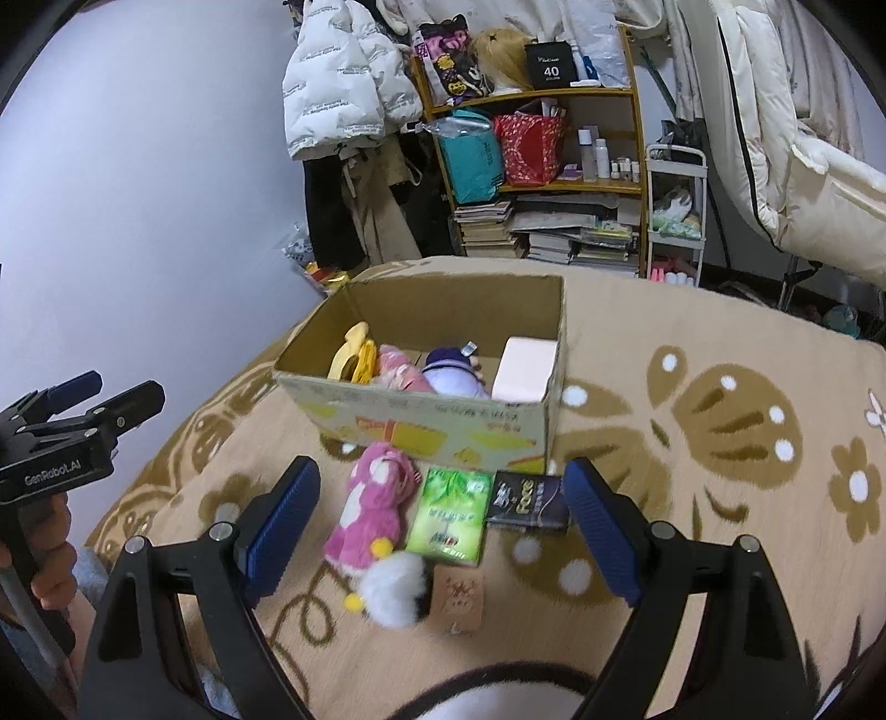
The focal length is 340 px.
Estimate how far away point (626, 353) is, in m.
0.348
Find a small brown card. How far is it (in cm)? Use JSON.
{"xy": [457, 601], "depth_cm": 20.4}
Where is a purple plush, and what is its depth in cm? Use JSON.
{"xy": [452, 370], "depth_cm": 32.0}
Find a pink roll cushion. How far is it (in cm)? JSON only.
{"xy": [524, 368], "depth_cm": 28.8}
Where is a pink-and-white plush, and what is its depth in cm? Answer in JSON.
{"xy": [374, 513], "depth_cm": 24.3}
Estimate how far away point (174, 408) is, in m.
0.985
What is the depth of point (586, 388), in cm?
32.8
